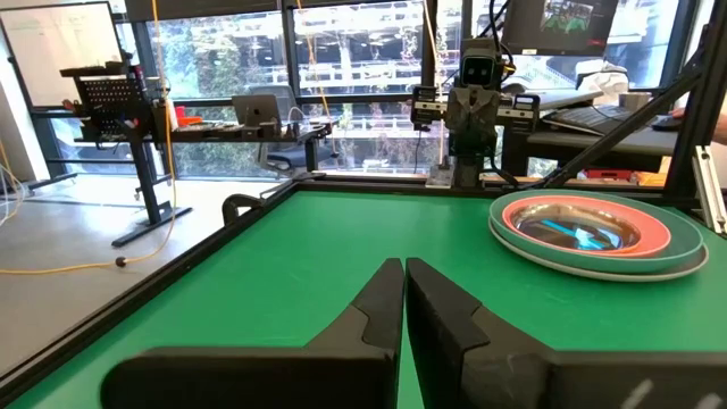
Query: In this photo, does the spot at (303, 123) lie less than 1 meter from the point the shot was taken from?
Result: No.
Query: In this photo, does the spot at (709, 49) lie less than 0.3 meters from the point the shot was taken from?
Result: No.
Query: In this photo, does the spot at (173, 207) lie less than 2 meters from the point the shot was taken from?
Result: No.
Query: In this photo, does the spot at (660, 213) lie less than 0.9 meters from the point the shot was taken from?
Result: Yes.
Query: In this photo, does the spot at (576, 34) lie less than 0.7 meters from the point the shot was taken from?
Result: No.
